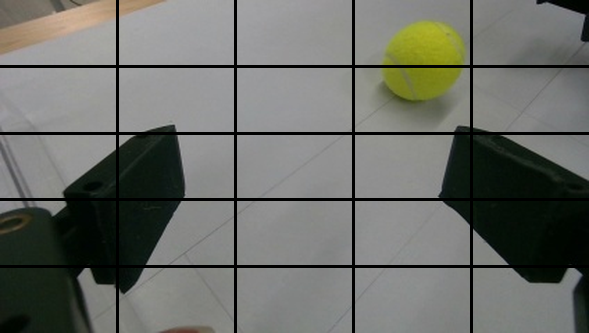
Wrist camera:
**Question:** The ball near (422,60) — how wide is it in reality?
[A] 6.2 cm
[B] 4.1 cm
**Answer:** [A]

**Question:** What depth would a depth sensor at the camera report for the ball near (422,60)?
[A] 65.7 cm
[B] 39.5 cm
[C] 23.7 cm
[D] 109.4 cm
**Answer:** [C]

